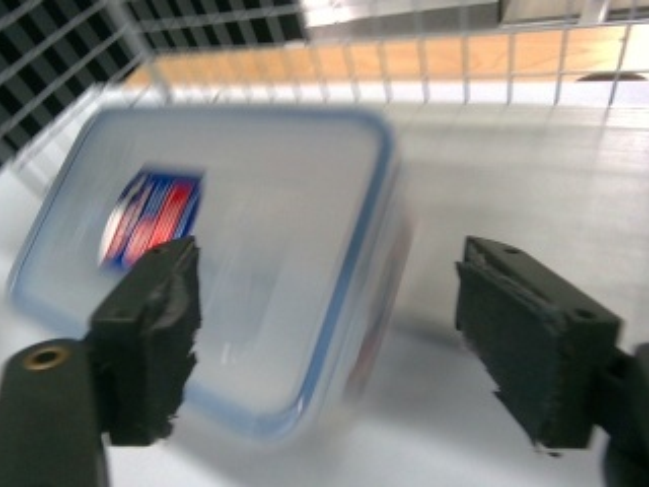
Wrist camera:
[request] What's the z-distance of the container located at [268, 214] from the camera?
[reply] 166 mm.
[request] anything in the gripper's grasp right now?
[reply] No, the jaws are open and nothing appears to be held between them.
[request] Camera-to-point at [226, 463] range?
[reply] 191 mm.
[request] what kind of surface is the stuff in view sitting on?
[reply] It's a smooth white or light grey surface with a wire mesh barrier behind it.
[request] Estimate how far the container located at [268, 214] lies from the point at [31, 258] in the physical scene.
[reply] 146 mm.
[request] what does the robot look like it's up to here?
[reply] It seems to be moving in to grasp a clear plastic container, though the exact goal isn't certain.
